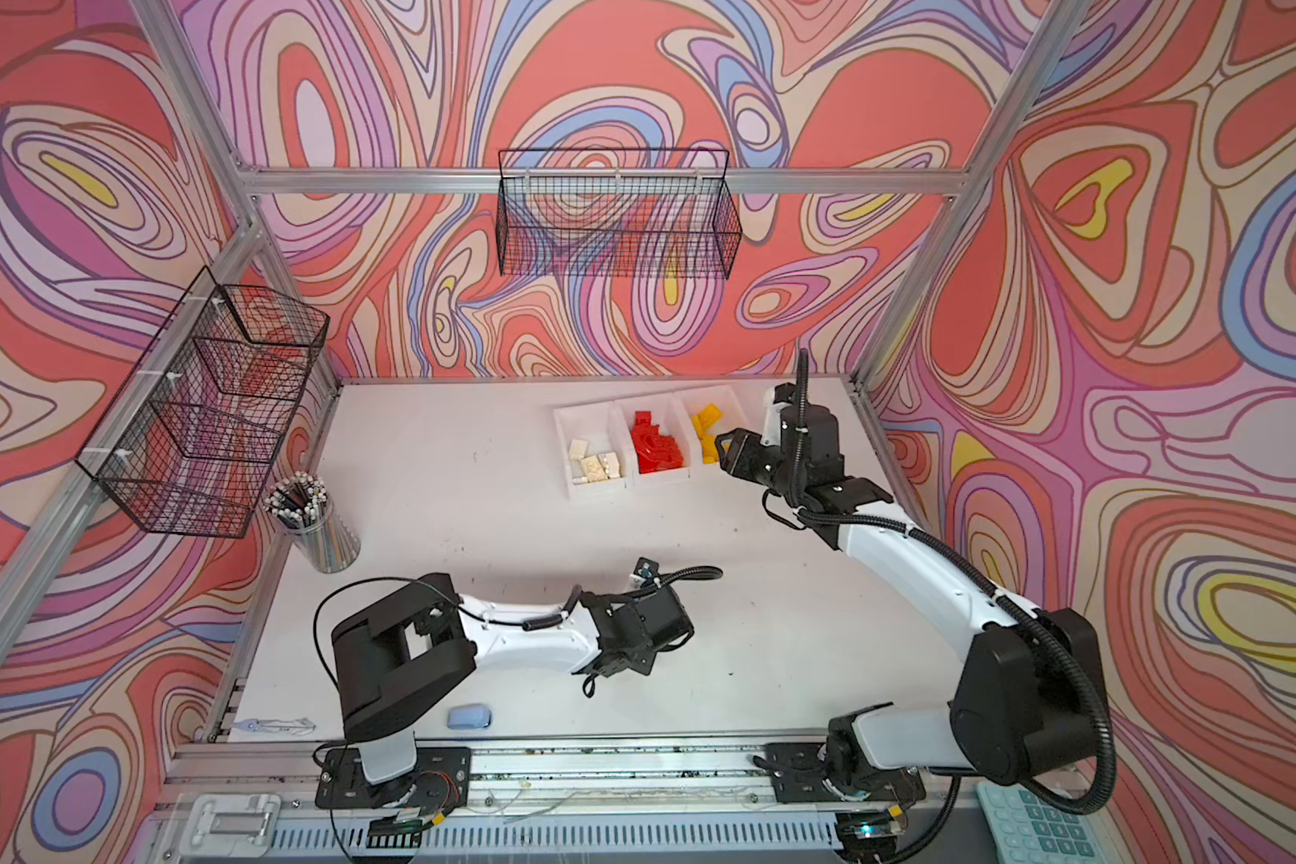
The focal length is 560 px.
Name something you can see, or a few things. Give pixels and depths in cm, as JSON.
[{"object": "white lego brick held", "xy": [594, 471], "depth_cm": 106.4}, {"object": "metal cup of pens", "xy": [299, 504], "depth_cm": 85.2}, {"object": "clear plastic bag", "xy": [298, 726], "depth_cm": 78.3}, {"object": "blue eraser block", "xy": [458, 718], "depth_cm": 78.3}]
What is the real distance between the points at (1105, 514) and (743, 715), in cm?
53.3
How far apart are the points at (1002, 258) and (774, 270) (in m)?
0.357
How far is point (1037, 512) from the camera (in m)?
0.807
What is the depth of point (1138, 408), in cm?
66.0
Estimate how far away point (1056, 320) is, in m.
0.776
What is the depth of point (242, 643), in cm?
91.1
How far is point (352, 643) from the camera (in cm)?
48.4
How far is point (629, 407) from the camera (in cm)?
111.5
